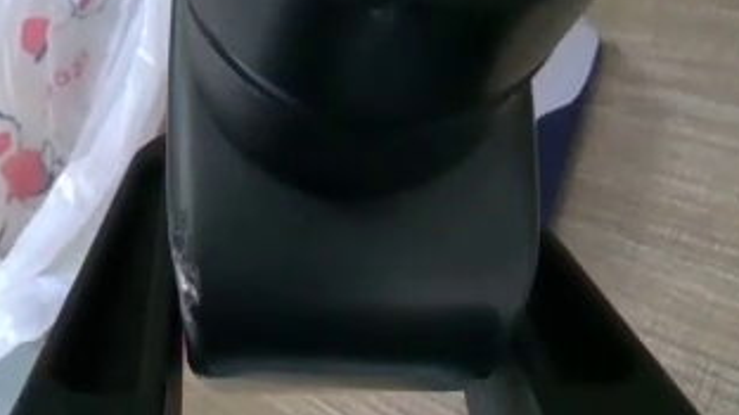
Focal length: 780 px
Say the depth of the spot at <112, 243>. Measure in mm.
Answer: Depth: 102mm.
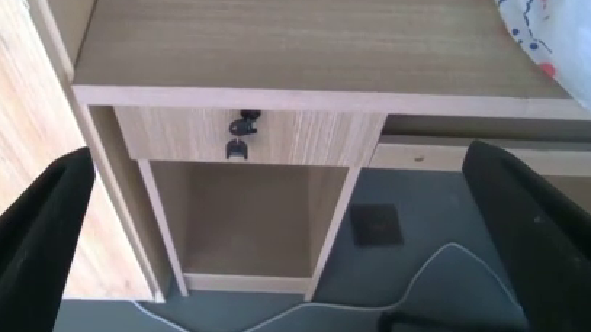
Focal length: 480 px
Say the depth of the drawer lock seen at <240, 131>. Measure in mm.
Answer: Depth: 479mm.
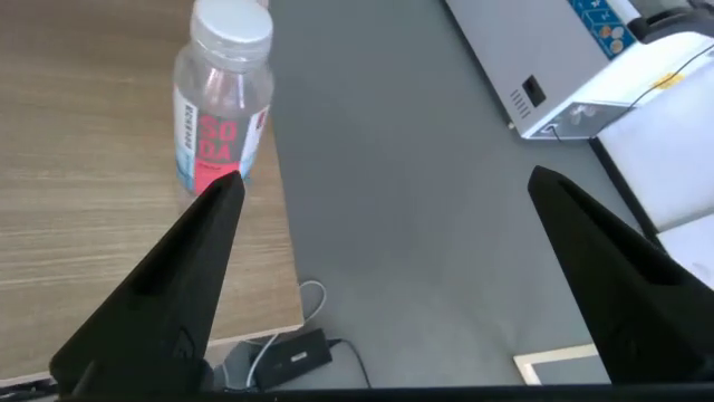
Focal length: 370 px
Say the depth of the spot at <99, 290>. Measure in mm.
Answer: Depth: 273mm.
